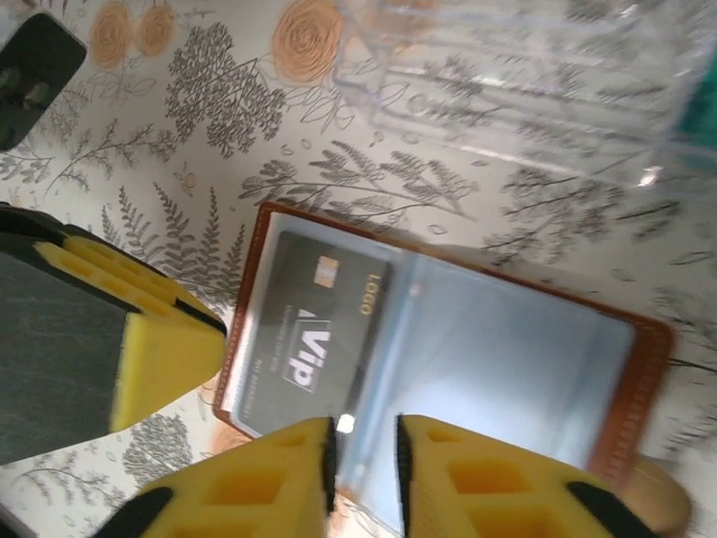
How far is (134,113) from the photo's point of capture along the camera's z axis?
0.244 m

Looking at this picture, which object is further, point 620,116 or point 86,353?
point 620,116

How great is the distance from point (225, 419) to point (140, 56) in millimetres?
202

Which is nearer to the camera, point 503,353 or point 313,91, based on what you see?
point 503,353

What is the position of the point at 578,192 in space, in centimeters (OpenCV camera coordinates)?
(6.9, -2.4, 13.9)

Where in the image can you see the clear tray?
(538, 67)

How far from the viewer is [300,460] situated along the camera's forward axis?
7.1cm

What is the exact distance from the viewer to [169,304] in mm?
151

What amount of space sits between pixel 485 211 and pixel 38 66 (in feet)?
0.481

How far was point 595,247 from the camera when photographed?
13.6 centimetres

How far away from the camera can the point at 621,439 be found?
12.9cm

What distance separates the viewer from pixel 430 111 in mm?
162

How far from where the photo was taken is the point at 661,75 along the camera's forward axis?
0.420 ft

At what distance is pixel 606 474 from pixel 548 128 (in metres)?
0.110

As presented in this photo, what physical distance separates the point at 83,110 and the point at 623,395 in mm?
316

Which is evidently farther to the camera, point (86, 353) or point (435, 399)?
point (435, 399)

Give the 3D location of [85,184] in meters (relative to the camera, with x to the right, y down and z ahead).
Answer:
(-0.169, -0.052, 0.265)

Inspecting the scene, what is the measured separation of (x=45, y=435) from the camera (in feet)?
0.364
